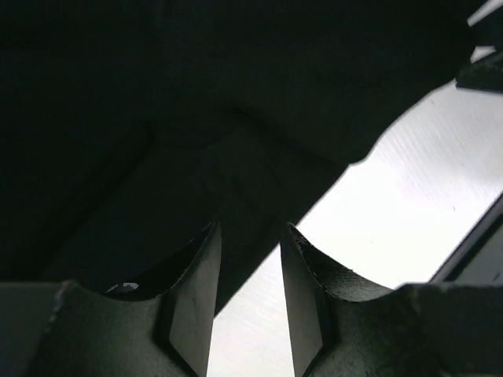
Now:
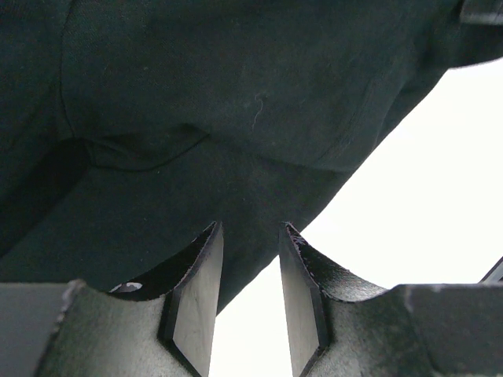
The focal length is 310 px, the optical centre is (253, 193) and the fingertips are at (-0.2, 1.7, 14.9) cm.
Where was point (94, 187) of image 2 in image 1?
[154, 164]
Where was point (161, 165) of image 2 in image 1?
[211, 142]
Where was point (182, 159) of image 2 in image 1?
[227, 137]
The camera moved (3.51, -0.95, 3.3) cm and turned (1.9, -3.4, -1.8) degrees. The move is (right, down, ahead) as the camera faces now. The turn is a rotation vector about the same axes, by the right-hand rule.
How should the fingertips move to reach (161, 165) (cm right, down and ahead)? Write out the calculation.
Same point in image 1: (211, 142)
Lens distortion: small
Corrected for the turn = (211, 142) rotated by (-1.9, 3.4, 1.8) degrees = (231, 152)
Disparity in x = 231 - 161 = 70 px
Pixels from centre = 231 - 253 = -22 px
Depth = (focal length * move right - pixels from centre * move ahead) / disparity = (310 * 3.51 - (-22) * 3.3) / 70 = (1088.1 - (-72.6)) / 70 = 1160.7 / 70 = 16.6 cm
Right of the camera = (x - centre x) * depth / focal length = (161 - 253) * 16.6 / 310 = -4.9 cm
Down from the camera = (y - centre y) * depth / focal length = (165 - 193) * 16.6 / 310 = -1.5 cm
From the fingertips = (right, down, depth) - fingertips = (-4.9, -1.5, 16.6) - (-0.2, 1.7, 14.9) = (-4.7, -3.2, 1.7) cm
Would the fingertips close on that exact spot? no
